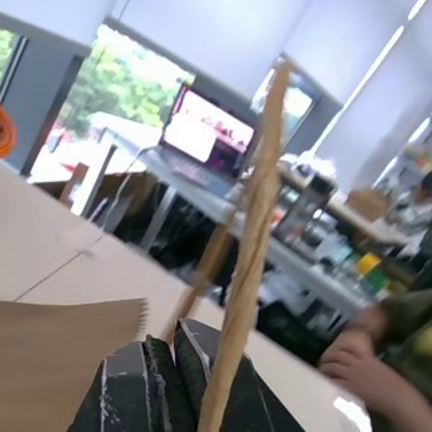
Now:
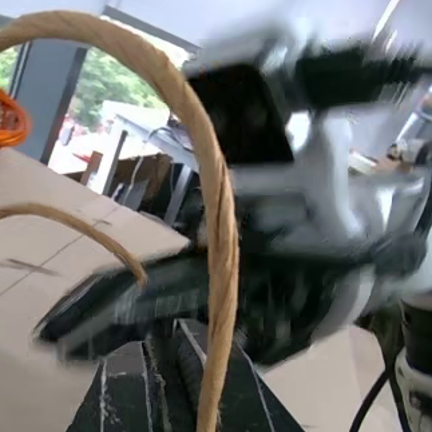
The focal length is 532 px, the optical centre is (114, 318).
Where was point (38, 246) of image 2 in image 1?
[10, 279]
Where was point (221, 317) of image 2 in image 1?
moved
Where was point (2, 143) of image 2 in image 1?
out of view
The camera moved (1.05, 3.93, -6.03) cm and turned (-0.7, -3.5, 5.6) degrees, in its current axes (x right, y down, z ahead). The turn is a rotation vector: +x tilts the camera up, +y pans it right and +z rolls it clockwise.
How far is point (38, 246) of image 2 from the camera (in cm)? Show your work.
In image 1: (10, 279)
Lens distortion: small
Without the rotation = (10, 279) rotated by (0.7, 3.5, -5.6) degrees = (40, 282)
Disparity in y = 282 - 246 = 36 px
Pixels from centre = 282 - 318 = -36 px
Depth = (focal length · move down - pixels from centre · move ahead) / disparity = (532 · 3.93 - (-36) · (-6.03)) / 36 = (2090.76 - 217.08) / 36 = 1873.68 / 36 = 52.0 cm
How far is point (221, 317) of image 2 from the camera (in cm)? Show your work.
In image 1: it moved, so can't triangulate
Depth ≈ 6.5 cm
